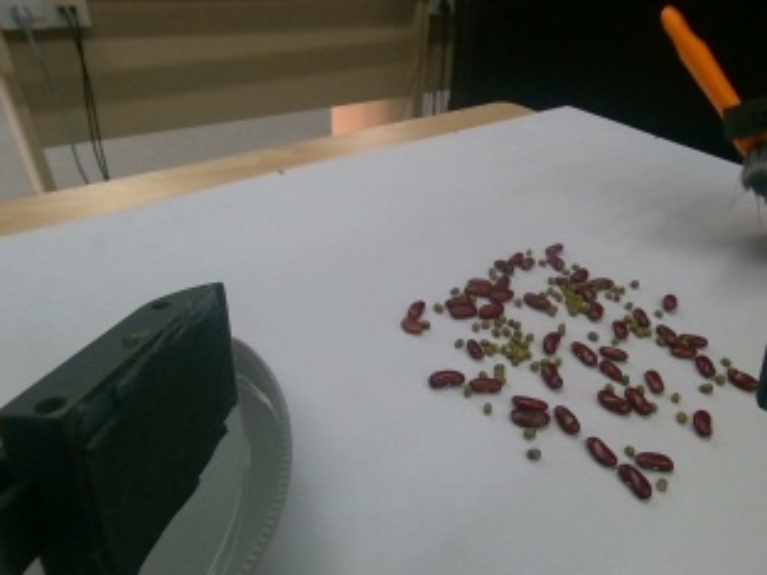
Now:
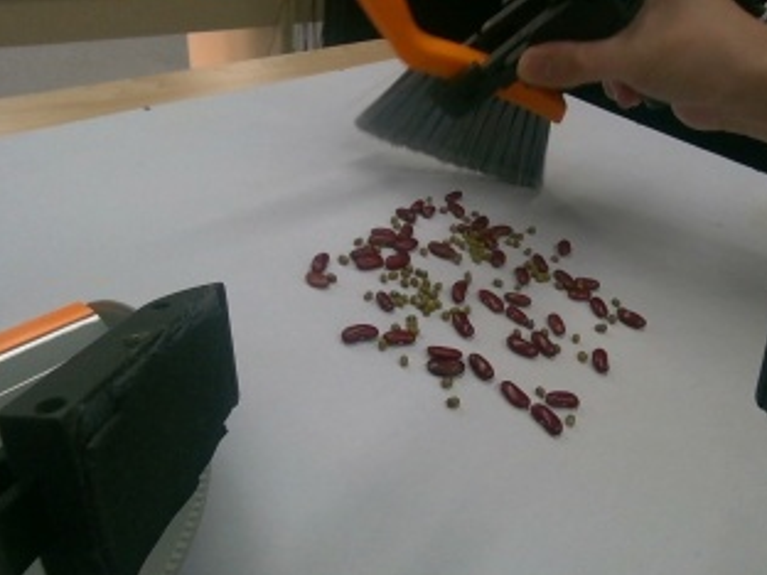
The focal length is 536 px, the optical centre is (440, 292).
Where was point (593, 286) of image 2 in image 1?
[700, 343]
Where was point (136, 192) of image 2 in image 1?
[263, 244]
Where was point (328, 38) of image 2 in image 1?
[453, 103]
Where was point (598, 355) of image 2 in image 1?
[700, 417]
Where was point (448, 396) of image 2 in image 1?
[529, 448]
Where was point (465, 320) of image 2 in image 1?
[555, 372]
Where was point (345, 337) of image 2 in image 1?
[432, 382]
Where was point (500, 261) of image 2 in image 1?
[597, 315]
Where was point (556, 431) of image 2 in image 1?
[645, 495]
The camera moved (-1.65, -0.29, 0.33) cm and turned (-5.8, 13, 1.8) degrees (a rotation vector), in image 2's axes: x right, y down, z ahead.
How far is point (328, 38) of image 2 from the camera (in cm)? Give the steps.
In image 1: (453, 103)
Lens distortion: small
Corrected for the turn = (453, 103) rotated by (5.8, -13, -1.8) degrees = (320, 36)
Parallax in x = 320 - 328 = -8 px, too small to triangulate
Estimated depth ~ 150.3 cm
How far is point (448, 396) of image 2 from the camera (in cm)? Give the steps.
In image 1: (529, 448)
Lens distortion: small
Corrected for the turn = (529, 448) rotated by (5.8, -13, -1.8) degrees = (410, 388)
Parallax in x = 410 - 448 = -38 px
Pixels from centre = 410 - 440 = -30 px
Depth = (focal length * move right - pixels from centre * move ahead) / parallax = (536 * (-1.65) - (-30) * 0.33) / (-38) = (-884.4 - (-9.9)) / (-38) = -874.5 / (-38) = 23.0 cm
